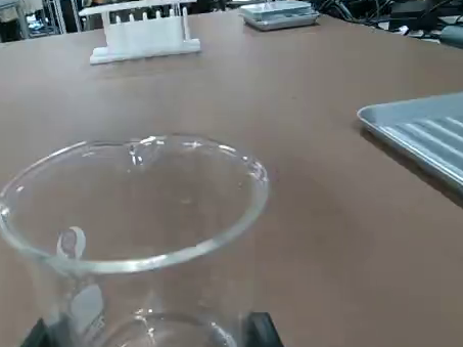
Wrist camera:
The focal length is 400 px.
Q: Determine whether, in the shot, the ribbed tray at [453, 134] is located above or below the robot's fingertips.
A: Above.
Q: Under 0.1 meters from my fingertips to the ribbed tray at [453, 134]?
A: No.
